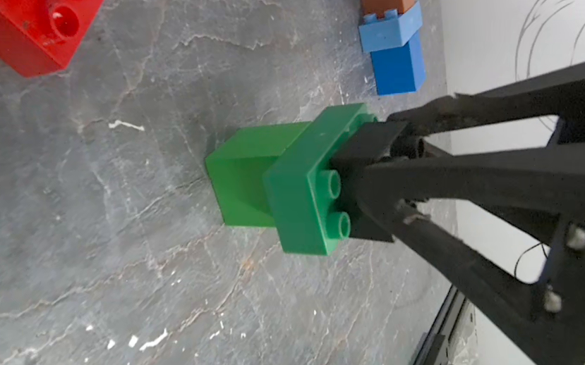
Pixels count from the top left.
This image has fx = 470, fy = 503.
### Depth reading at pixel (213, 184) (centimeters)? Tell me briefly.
Maybe 20.4 cm.

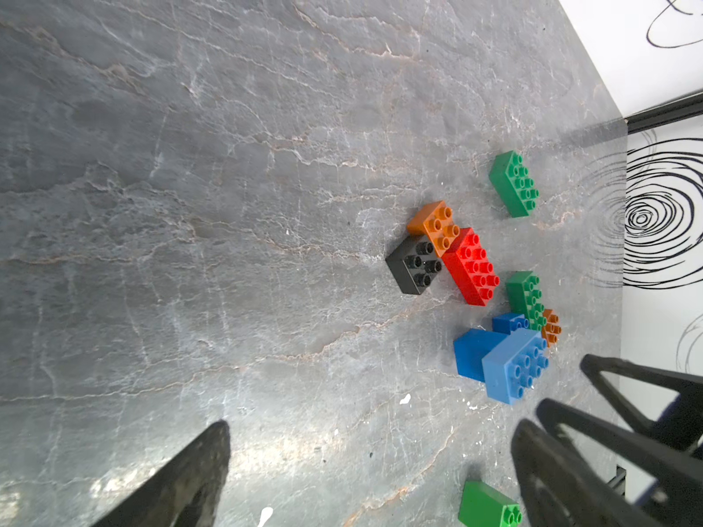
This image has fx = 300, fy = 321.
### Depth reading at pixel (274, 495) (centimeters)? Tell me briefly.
Maybe 17.2 cm.

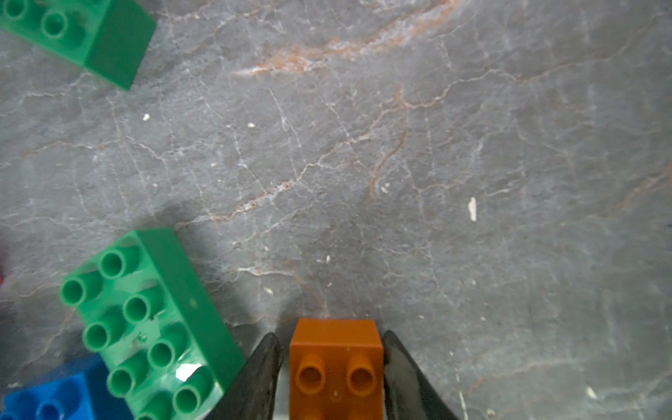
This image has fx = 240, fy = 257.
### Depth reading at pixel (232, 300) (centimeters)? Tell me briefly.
Maybe 10.0 cm.

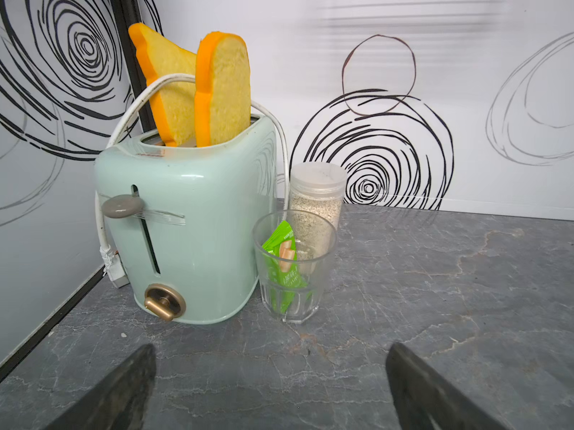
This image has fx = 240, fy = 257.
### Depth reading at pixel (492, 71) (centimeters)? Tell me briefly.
Maybe 41.7 cm.

